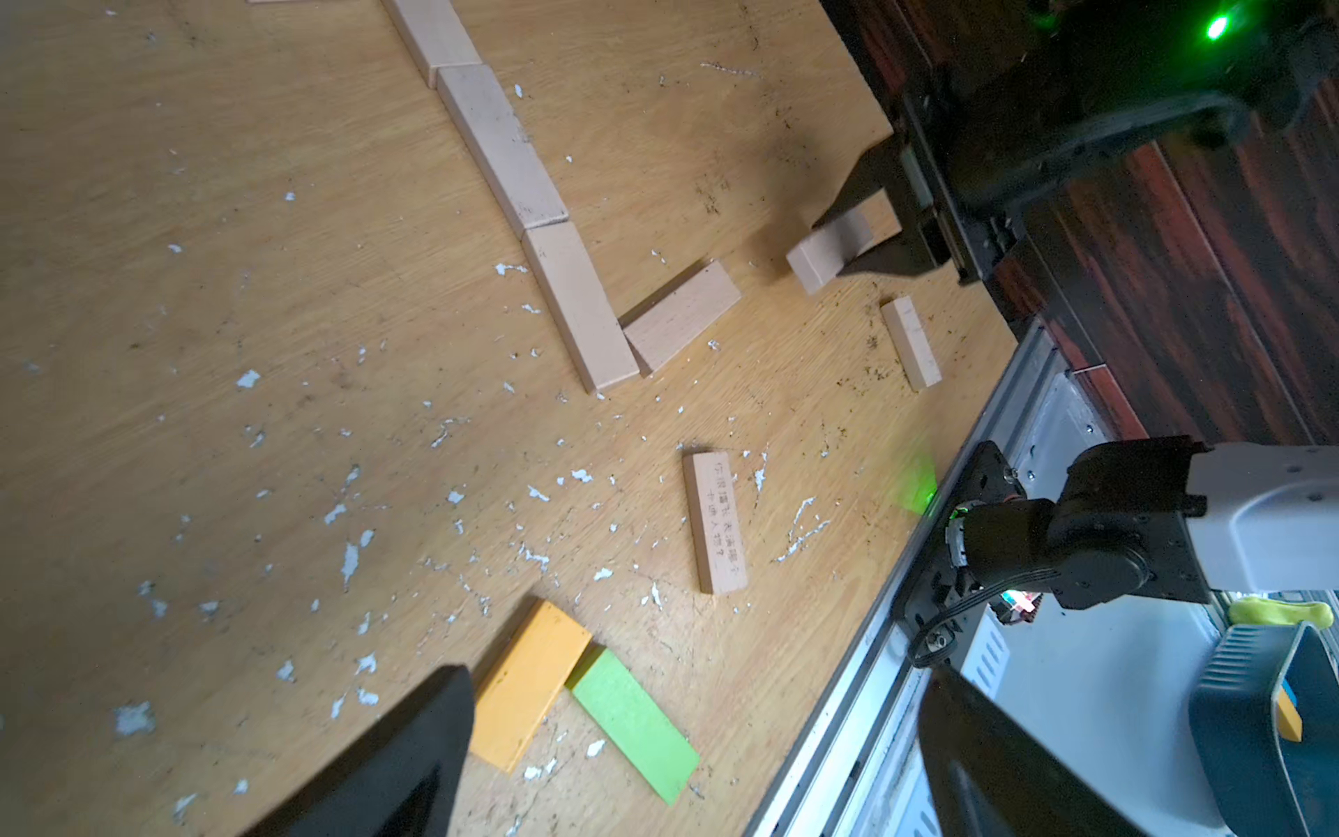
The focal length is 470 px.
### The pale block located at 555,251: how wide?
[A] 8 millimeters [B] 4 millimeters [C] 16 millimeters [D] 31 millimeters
D

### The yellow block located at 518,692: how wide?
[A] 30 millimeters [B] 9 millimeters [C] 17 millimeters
A

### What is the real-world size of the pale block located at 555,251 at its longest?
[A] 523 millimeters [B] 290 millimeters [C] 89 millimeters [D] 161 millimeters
C

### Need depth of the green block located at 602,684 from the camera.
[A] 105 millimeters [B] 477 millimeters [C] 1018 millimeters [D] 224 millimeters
D

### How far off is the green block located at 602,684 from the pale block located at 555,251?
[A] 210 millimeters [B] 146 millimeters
A

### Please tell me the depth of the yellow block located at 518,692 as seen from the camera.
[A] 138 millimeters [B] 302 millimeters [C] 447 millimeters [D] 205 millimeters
D

